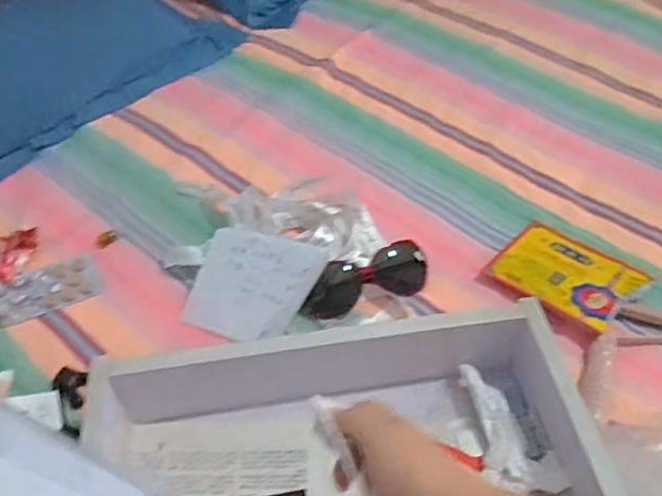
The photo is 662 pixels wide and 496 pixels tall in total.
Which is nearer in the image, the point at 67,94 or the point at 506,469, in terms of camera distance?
the point at 506,469

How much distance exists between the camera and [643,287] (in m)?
0.680

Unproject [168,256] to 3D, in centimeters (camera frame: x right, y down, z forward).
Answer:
(-17.5, 0.9, 71.4)

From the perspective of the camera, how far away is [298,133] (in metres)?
0.854

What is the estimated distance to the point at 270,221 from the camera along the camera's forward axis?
28.61 inches

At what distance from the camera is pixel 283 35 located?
1.024 meters

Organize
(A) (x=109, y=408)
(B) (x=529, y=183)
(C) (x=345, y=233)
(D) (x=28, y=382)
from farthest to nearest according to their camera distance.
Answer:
(B) (x=529, y=183) → (C) (x=345, y=233) → (D) (x=28, y=382) → (A) (x=109, y=408)

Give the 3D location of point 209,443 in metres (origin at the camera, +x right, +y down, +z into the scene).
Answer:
(-0.106, 0.170, 0.577)

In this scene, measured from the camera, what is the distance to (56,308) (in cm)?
69.1

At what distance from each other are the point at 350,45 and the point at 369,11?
172mm

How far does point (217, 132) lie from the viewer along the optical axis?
863mm

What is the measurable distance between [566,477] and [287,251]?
332mm

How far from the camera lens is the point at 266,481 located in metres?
0.550

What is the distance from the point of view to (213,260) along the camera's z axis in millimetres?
694

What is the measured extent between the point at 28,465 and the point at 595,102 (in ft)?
2.786

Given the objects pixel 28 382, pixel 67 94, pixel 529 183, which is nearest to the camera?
pixel 28 382

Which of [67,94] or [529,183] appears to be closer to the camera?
[529,183]

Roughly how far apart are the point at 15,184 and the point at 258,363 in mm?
391

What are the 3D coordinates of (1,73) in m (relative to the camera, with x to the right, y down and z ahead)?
(-0.421, -0.224, 0.852)

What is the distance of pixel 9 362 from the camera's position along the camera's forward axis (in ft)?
2.075

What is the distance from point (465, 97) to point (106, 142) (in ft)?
1.599

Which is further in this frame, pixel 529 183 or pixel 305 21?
pixel 305 21

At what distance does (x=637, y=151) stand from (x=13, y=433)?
802mm
